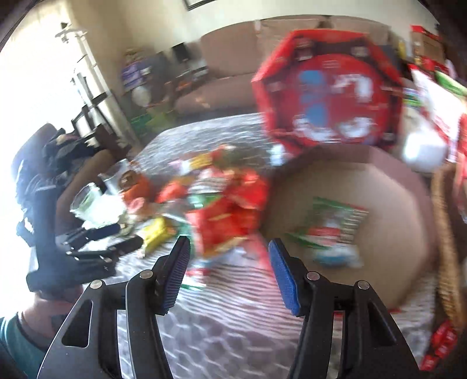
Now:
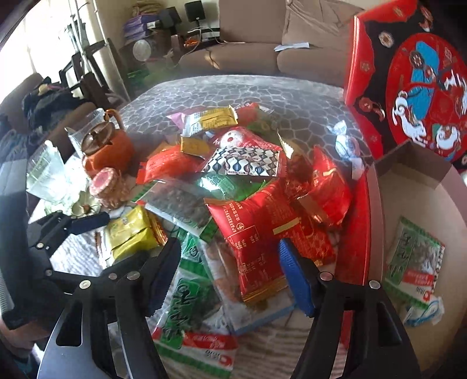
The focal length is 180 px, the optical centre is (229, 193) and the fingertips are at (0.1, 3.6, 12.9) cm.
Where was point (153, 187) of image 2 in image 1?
[167, 205]
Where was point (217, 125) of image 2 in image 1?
[200, 166]
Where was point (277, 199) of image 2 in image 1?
[222, 202]
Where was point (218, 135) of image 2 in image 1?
[200, 172]
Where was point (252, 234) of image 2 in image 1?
[209, 222]
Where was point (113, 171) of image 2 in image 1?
[143, 199]
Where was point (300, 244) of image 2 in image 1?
[232, 222]
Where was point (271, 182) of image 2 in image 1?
[220, 193]
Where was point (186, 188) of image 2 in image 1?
[183, 203]
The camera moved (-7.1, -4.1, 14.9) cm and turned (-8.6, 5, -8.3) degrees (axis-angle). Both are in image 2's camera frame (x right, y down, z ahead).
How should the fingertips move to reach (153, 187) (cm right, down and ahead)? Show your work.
In image 1: (167, 205)
Lens distortion: small
Without the rotation = (167, 205) rotated by (8.6, -5, 8.3) degrees = (149, 167)
Disparity in y = 167 − 187 = -20 px
Pixels from centre = 167 − 193 = -26 px
Depth = (focal length × move down − pixels from centre × move ahead) / disparity = (180 × (-4.1) − (-26) × 14.9) / (-20) = (-738 − (-387.4)) / (-20) = -350.6 / (-20) = 17.5 cm
Right of the camera ≈ -7.9 cm
Down from the camera ≈ -0.6 cm
Offset = (right, down, depth) − fingertips = (-7.9, -0.6, 17.5) − (0.1, 3.6, 12.9) = (-8.0, -4.2, 4.6) cm
Would the fingertips close on that exact spot? no
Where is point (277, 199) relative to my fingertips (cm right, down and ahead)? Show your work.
In image 1: (222, 202)
Lens distortion: small
Without the rotation = (222, 202) rotated by (8.6, -5, 8.3) degrees = (207, 173)
Disparity in x = 207 − 277 = -70 px
Pixels from centre = 207 − 229 = -22 px
Depth = (focal length × move right − pixels from centre × move ahead) / disparity = (180 × (-7.1) − (-22) × 14.9) / (-70) = (-1278 − (-327.8)) / (-70) = -950.2 / (-70) = 13.6 cm
Right of the camera = (x − centre x) × depth / focal length = (277 − 229) × 13.6 / 180 = 3.6 cm
Down from the camera = (y − centre y) × depth / focal length = (199 − 193) × 13.6 / 180 = 0.5 cm
Offset = (right, down, depth) − fingertips = (3.6, 0.5, 13.6) − (0.1, 3.6, 12.9) = (3.5, -3.1, 0.7) cm
Would the fingertips close on that exact spot? no
